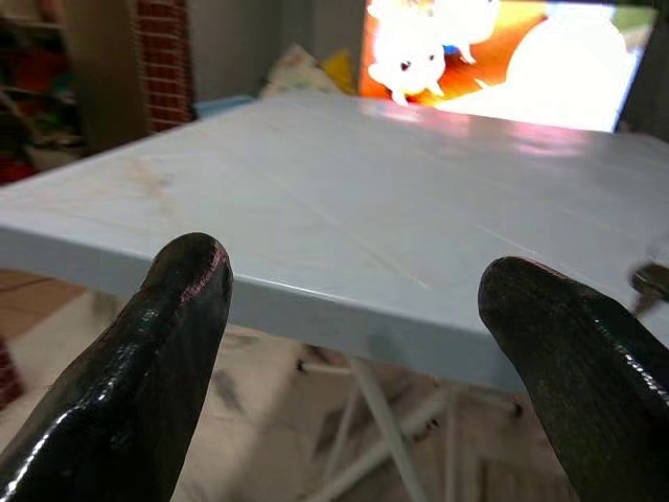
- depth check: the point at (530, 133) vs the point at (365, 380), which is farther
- The point at (530, 133).
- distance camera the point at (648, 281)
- 280 millimeters.
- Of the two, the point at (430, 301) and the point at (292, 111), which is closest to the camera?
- The point at (430, 301).
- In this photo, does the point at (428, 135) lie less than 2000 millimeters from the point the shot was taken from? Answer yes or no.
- Yes.
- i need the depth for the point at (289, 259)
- 303 millimeters.
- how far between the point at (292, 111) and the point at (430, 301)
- 601 millimeters.
